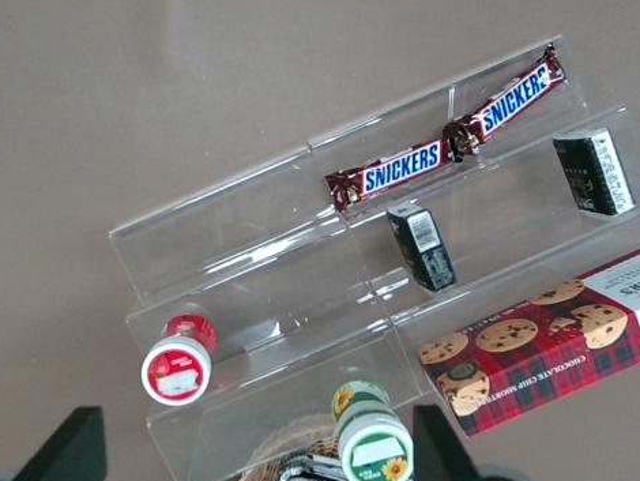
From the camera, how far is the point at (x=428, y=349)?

Its depth is about 44.5 cm.

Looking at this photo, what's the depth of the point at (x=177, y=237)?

Around 57.1 cm.

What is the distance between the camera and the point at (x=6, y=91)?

53.4 cm.

